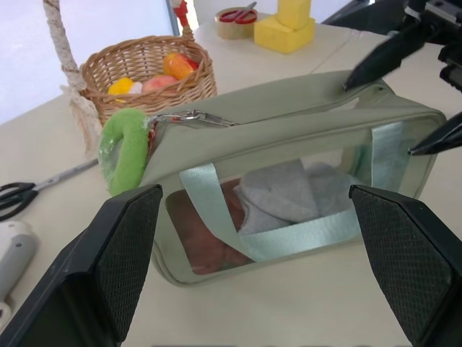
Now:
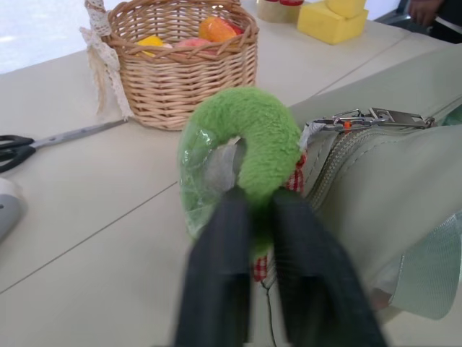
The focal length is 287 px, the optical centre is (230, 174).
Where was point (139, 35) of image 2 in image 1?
[112, 77]
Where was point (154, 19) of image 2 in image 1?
[123, 61]
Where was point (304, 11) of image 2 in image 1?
[257, 28]
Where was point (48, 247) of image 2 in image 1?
hidden
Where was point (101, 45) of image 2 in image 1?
[80, 99]
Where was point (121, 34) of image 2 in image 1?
[96, 79]
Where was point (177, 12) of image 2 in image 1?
[142, 52]
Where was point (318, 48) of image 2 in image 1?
[274, 59]
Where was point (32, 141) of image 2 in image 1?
[34, 185]
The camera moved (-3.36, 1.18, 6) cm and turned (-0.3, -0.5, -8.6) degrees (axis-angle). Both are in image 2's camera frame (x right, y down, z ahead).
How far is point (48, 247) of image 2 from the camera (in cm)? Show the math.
Match in image 1: hidden, so can't triangulate
Depth ≈ 24.7 cm
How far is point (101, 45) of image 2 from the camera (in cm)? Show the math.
Match in image 1: (80, 99)
Lens distortion: small
Without the rotation = (80, 99) rotated by (0.3, 0.5, 8.6) degrees = (96, 76)
Disparity in y = 76 - 45 = 31 px
Pixels from centre = 76 - 174 = -98 px
Depth = (focal length · move down - pixels from centre · move ahead) / disparity = (287 · 1.18 - (-98) · 6) / 31 = (338.66 - (-588)) / 31 = 926.66 / 31 = 29.9 cm
